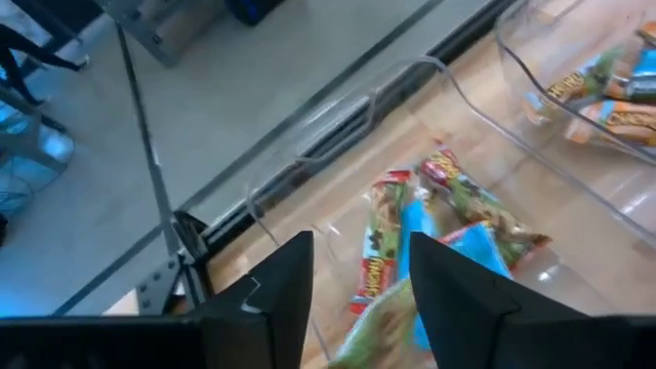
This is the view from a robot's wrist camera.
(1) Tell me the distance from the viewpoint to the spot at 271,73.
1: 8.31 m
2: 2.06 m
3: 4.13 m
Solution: 2: 2.06 m
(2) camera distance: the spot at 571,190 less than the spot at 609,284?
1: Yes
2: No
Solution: 2: No
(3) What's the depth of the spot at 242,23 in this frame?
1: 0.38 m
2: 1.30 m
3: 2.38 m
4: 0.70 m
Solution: 3: 2.38 m
